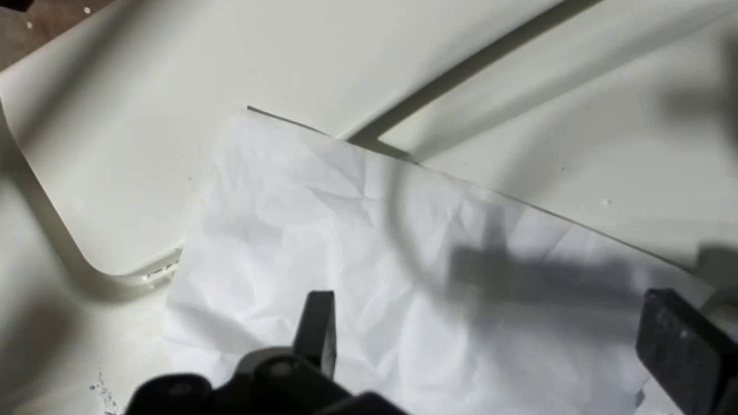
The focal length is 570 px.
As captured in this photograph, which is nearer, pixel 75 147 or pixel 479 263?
pixel 479 263

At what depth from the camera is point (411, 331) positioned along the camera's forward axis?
24.1 centimetres

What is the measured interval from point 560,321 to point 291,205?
12.2 cm

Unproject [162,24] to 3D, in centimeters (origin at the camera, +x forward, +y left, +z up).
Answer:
(27.4, 9.6, 8.5)

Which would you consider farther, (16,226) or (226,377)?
(16,226)

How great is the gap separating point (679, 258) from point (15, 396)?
30.4 centimetres

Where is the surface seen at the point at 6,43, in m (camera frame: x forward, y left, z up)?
(1.177, 0.720, 0.325)

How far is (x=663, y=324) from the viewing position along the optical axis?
0.144m

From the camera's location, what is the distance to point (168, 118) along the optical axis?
0.865 ft

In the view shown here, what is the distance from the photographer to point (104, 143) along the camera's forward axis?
0.898 ft

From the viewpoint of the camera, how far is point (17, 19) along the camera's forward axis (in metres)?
1.165

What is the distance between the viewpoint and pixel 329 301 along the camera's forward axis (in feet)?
0.478

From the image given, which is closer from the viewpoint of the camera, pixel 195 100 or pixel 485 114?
pixel 485 114

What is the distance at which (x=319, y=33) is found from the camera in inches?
9.70

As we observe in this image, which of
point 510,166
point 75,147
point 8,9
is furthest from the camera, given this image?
point 8,9

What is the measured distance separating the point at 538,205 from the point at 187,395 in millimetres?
158

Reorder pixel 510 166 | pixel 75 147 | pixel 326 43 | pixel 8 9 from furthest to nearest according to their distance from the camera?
pixel 8 9 > pixel 75 147 > pixel 326 43 > pixel 510 166

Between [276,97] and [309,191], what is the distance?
0.147 feet

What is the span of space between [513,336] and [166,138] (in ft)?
0.579

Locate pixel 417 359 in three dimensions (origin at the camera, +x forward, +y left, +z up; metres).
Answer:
(0.245, -0.021, -0.066)

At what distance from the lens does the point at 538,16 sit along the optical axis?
0.738 feet

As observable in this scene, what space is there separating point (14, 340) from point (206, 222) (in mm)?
116

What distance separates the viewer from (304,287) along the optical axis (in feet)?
0.790
